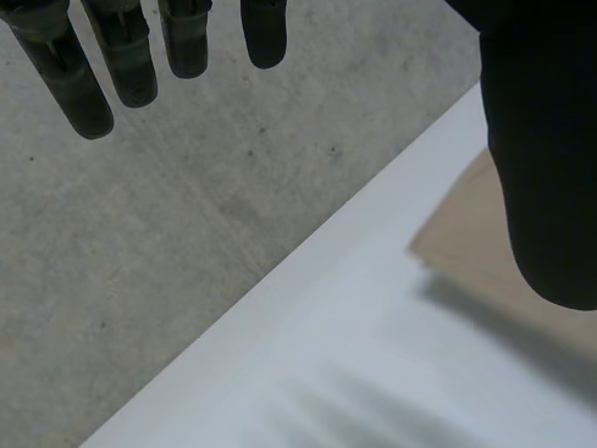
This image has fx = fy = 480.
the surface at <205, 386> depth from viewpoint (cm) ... 53.5
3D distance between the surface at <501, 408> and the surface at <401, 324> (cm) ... 12.9
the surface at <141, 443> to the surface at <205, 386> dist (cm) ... 9.2
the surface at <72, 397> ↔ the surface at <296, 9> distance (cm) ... 63.5
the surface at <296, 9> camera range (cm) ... 73.5
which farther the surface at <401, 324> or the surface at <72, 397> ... surface at <72, 397>
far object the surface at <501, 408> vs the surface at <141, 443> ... surface at <141, 443>
